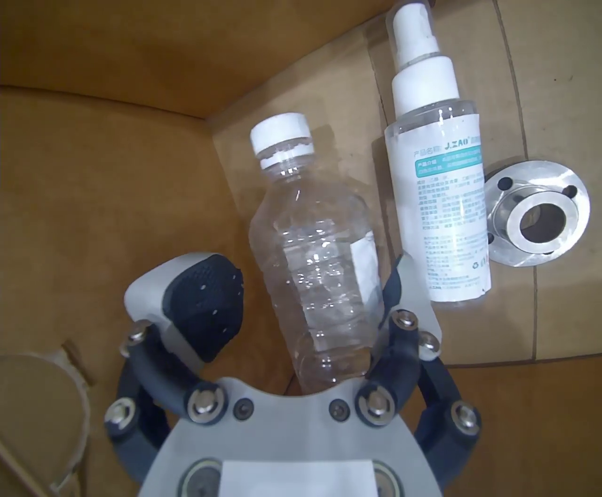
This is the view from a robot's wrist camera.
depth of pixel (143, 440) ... 2.4 inches.
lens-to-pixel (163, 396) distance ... 2.5 inches.
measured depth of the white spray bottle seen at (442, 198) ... 5.0 inches.
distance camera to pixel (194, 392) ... 2.4 inches.
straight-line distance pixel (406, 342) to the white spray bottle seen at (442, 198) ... 3.7 inches.
